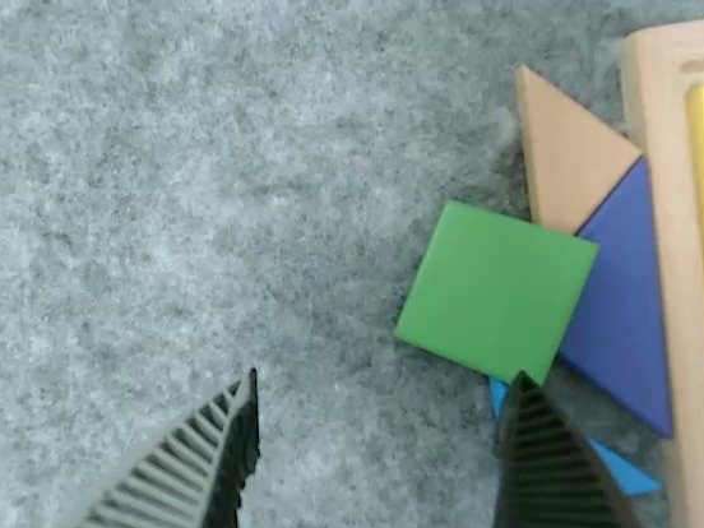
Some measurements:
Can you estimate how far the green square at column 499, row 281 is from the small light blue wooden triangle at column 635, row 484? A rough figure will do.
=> Around 2 inches
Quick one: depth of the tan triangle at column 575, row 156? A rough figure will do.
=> Around 5 inches
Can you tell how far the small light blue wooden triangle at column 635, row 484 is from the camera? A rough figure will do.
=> Around 5 inches
